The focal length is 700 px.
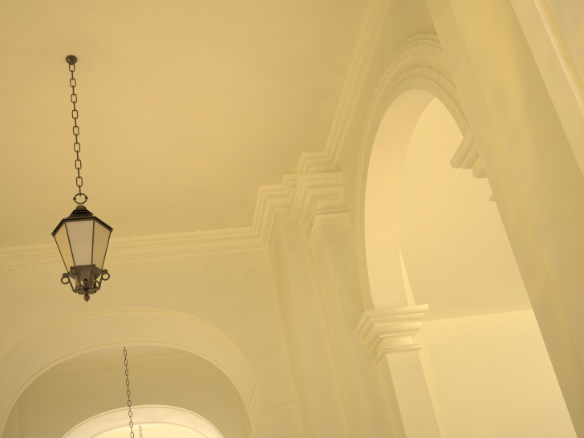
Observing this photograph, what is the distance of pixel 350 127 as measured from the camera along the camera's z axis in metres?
8.09

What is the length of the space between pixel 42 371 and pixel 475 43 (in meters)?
8.34

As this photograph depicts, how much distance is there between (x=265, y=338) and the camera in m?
9.37

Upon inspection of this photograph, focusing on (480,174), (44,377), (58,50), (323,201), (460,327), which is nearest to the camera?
(480,174)

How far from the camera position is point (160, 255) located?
975cm

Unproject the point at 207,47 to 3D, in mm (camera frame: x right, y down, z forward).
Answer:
(-824, -1636, 7011)

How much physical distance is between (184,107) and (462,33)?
4.28 meters

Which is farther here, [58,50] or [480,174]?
[58,50]

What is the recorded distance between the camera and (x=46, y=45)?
6.60 metres

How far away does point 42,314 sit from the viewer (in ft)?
29.9

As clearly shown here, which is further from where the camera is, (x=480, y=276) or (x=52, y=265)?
(x=480, y=276)

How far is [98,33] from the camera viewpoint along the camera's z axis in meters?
6.60

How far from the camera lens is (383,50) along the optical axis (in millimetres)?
6911

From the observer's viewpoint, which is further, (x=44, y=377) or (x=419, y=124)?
(x=44, y=377)

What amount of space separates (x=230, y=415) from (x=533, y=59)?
36.6ft

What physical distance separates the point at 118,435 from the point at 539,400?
34.2 feet

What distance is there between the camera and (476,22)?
12.3 ft

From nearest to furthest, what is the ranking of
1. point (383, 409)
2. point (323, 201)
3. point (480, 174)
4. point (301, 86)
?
point (480, 174), point (383, 409), point (301, 86), point (323, 201)

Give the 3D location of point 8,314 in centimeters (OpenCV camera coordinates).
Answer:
(-374, 124, 904)

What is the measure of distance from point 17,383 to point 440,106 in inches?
266

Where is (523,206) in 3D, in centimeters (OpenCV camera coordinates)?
(129, -6, 403)

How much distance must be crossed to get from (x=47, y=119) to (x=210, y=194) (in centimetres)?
241

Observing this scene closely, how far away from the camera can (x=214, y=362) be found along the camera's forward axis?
10.4 meters
